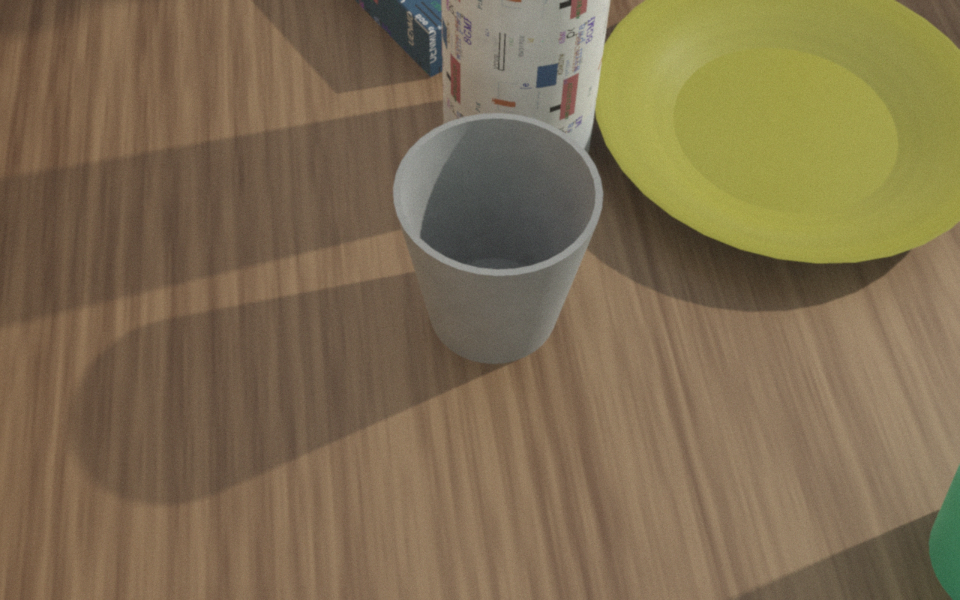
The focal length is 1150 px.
Could a parallel gripper set to 5 centimetres close around the cup at <496, 222>? (yes/no)
no
what is distance of the plate to the camera
I need it in centimeters.
60.7 centimetres
